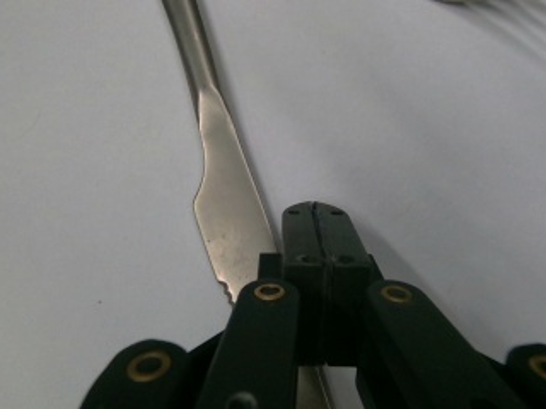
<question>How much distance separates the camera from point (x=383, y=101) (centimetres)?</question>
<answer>~11.8 cm</answer>
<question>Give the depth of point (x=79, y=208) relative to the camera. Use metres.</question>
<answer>~0.120 m</answer>
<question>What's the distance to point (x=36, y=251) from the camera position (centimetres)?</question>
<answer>~11.8 cm</answer>
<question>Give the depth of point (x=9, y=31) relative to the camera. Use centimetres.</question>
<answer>~13.9 cm</answer>
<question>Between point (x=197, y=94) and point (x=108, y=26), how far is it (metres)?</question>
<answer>~0.046 m</answer>
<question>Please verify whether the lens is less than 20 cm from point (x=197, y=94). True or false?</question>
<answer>true</answer>
